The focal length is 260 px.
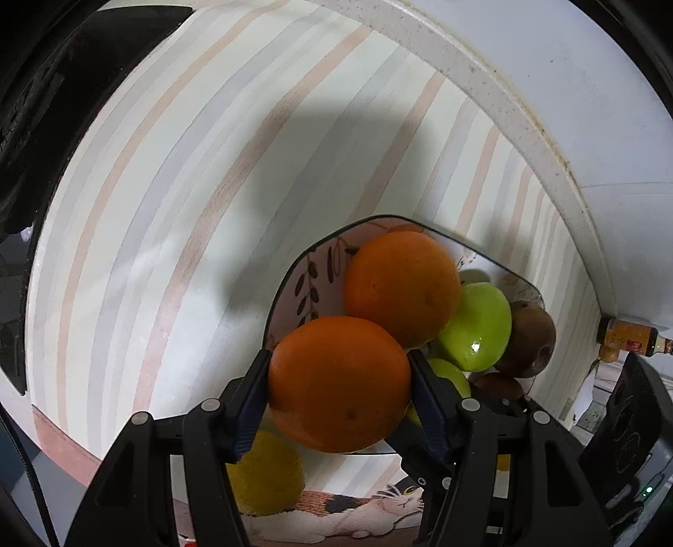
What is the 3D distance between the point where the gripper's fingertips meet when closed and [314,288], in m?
0.038

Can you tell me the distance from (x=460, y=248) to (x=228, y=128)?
171 mm

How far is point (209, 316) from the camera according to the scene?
0.467 ft

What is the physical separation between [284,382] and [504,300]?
0.463 feet

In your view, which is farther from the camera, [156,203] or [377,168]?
[377,168]

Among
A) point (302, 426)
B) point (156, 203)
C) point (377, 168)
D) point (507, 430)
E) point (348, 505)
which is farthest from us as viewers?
point (348, 505)

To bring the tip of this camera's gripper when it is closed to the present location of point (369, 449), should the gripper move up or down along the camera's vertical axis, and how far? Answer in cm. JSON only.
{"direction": "down", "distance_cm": 7.9}

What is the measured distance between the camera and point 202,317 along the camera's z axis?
141 mm

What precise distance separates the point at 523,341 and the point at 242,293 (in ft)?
0.650

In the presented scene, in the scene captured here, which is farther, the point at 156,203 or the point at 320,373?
the point at 156,203

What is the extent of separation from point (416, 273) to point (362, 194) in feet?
0.248

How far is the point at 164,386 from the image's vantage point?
13.6 cm

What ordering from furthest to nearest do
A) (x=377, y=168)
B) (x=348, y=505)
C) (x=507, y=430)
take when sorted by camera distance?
(x=348, y=505) > (x=377, y=168) > (x=507, y=430)

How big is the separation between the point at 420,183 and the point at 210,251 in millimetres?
151

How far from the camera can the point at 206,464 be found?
0.047 metres

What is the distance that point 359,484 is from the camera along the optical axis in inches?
7.50

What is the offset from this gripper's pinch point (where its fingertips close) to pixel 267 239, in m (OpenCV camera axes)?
(-0.042, -0.062, 0.017)

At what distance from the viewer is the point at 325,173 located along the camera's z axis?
0.153m

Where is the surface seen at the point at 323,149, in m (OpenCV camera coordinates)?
(-0.010, -0.089, 0.151)

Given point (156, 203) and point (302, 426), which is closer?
point (302, 426)

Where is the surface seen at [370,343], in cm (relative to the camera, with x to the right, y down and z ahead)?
(1.2, 2.1, 9.2)

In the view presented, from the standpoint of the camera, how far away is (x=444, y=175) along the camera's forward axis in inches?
7.04

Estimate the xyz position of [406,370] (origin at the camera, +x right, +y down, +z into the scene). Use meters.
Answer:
(0.026, 0.033, 0.094)

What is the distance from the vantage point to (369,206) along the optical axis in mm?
164

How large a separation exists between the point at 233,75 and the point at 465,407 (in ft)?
0.740

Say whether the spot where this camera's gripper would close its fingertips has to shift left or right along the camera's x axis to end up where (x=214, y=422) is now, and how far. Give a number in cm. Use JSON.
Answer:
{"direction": "left", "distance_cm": 3.8}

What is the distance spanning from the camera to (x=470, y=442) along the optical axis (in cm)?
5.4
